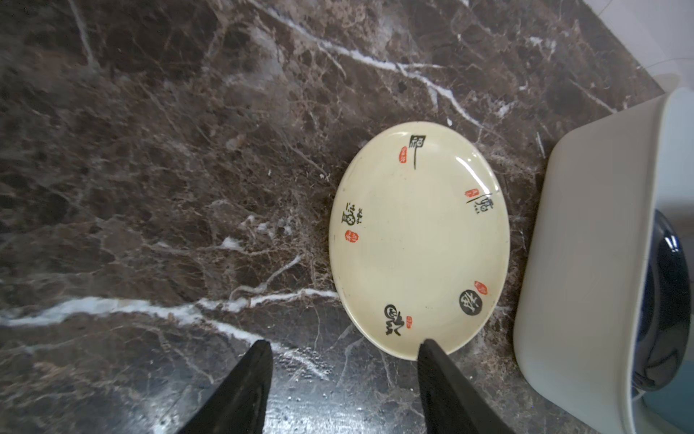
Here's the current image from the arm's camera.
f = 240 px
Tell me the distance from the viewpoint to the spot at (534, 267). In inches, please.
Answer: ~8.3 inches
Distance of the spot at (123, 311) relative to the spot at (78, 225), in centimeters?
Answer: ~4.4 centimeters
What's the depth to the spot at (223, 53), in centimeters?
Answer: ~14.1 centimeters
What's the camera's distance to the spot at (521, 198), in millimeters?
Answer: ~231 millimeters
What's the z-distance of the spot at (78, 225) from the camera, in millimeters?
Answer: ~116 millimeters
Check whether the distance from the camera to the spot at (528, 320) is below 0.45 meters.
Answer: yes
